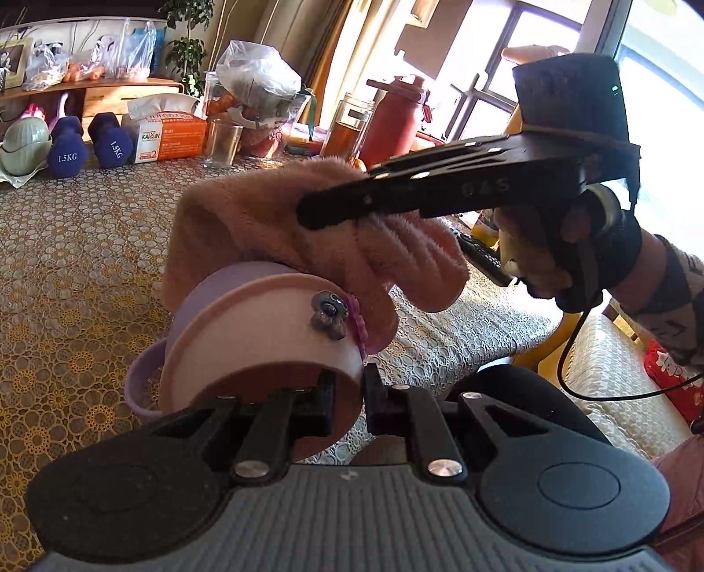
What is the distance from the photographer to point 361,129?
514mm

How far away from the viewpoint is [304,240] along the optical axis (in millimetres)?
175

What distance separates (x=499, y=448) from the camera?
0.204 ft

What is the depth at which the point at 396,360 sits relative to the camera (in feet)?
0.91

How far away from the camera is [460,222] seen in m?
0.70

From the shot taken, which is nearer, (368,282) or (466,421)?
(466,421)

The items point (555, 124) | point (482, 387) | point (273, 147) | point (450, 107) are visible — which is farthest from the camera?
point (450, 107)

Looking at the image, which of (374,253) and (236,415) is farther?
(374,253)

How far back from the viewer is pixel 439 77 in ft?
6.47

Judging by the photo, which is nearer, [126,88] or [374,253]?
[374,253]

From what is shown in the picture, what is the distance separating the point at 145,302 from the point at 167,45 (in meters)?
1.81

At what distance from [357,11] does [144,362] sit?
1797 mm

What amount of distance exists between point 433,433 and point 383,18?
1.95 meters

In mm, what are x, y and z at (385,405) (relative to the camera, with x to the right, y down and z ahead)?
(11, 34, 95)

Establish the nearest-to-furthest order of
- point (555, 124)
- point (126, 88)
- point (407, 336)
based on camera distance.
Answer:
point (555, 124), point (407, 336), point (126, 88)

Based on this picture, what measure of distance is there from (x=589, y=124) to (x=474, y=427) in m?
0.18

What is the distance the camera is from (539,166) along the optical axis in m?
0.13

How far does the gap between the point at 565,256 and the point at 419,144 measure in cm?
64.1

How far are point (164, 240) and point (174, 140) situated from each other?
0.24 meters

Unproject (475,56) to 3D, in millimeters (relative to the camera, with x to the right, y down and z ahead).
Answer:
(1053, -1963, 2068)

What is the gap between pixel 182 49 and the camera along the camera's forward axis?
1.18m

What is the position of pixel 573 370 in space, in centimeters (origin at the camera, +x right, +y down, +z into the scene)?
(53.9, 18.5, 64.3)

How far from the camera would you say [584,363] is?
1.990 feet
